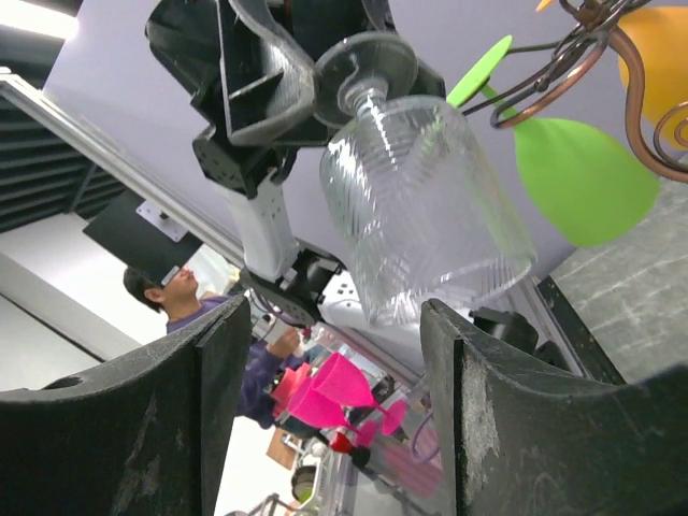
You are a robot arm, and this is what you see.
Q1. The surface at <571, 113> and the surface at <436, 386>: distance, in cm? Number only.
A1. 65.5

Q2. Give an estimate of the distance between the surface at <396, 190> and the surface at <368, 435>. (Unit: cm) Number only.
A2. 81.0

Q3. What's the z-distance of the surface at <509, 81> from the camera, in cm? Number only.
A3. 63.7

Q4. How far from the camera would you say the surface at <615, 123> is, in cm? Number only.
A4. 64.0

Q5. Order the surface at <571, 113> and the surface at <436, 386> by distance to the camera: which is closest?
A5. surface at <436, 386>

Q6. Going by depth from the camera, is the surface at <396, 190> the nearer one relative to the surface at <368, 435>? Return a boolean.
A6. true

